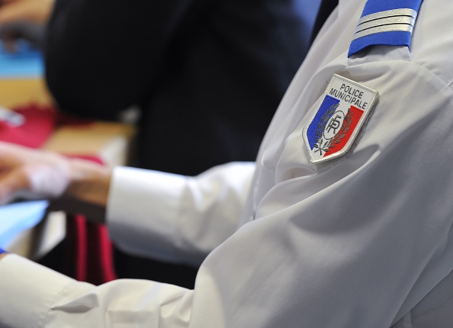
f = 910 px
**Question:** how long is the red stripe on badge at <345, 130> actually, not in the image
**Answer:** Estimated 5.2 cm.

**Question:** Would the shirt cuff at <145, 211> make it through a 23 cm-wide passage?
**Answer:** yes

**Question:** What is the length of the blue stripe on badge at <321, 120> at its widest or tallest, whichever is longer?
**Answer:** 5.0 cm, roughly.

